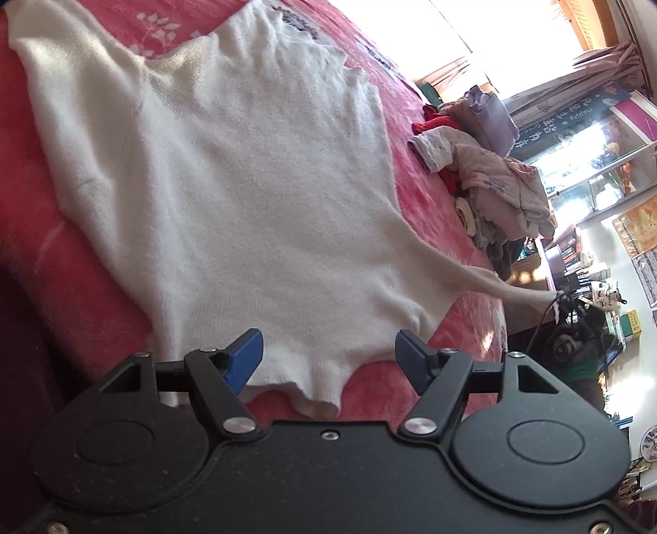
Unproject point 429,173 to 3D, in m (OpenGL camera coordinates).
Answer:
(0.203, 0.189, -0.588)

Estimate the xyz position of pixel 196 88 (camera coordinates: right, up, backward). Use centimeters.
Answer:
(-11.8, 15.6, -21.7)

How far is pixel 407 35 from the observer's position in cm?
258.2

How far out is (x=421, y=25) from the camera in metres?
2.445

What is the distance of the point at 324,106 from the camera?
35.8 cm

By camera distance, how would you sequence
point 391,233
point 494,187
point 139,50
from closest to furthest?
point 139,50, point 391,233, point 494,187

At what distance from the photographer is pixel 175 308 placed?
149mm

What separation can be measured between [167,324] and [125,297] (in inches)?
1.25

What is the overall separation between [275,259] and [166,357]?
0.112 metres

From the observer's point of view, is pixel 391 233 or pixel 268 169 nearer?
pixel 268 169

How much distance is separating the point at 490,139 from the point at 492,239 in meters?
0.273

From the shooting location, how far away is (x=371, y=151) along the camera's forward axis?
0.402 m

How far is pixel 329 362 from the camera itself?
0.221 meters

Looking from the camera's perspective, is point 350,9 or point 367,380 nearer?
point 367,380

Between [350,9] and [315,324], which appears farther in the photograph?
[350,9]

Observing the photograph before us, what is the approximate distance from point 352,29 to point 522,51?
2.995 m

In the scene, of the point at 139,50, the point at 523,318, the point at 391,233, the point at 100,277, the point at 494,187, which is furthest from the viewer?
the point at 523,318

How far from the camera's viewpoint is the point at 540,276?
3.793 ft

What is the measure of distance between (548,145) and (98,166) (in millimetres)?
2398

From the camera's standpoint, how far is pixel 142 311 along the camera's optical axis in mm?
147

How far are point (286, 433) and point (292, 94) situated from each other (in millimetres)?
350

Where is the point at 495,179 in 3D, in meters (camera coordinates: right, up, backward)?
(0.379, 0.197, -0.611)

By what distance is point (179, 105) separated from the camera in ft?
0.649
